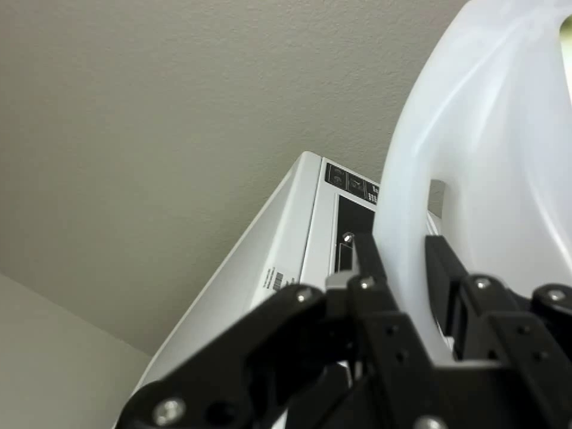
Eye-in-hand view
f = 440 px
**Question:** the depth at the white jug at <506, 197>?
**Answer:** 16.2 cm

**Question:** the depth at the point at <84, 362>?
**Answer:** 118.2 cm

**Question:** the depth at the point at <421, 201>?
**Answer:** 15.8 cm

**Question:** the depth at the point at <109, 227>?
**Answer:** 108.9 cm

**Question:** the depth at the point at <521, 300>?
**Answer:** 12.1 cm

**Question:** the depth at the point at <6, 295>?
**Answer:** 119.6 cm

